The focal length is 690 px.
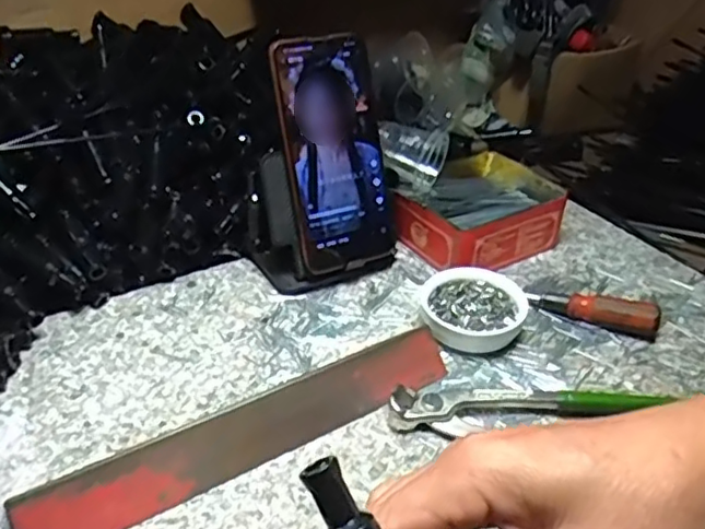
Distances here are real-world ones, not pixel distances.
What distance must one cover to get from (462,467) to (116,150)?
39.8 centimetres

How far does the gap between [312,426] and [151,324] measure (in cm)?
15.5

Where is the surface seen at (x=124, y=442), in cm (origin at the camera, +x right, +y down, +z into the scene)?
(-13.3, 10.3, 40.1)

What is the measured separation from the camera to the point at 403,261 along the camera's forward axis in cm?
56.9

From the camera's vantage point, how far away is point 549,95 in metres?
0.77

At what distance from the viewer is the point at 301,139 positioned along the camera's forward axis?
0.50 meters

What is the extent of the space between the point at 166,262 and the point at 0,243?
115 mm

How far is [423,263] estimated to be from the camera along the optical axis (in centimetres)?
56.3

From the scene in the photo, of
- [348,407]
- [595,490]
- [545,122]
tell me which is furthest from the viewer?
[545,122]

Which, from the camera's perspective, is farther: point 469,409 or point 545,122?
point 545,122

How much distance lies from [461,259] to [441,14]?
0.41 metres

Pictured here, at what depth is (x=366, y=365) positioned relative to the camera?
0.43 meters

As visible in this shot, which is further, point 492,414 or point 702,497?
point 492,414

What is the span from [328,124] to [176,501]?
0.917ft

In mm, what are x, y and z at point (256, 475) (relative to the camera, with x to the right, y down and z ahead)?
(-53, 117, 383)

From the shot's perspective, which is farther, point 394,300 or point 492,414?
point 394,300

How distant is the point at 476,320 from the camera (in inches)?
19.00

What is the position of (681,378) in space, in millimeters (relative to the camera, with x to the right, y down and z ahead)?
(219, 76, 460)

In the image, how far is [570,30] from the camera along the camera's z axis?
74.3 centimetres

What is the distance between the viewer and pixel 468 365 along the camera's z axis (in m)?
0.46

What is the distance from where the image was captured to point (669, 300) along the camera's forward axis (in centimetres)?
53.2

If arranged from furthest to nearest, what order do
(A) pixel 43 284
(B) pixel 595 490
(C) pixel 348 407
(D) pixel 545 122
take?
(D) pixel 545 122 → (A) pixel 43 284 → (C) pixel 348 407 → (B) pixel 595 490

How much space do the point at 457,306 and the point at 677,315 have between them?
170 millimetres
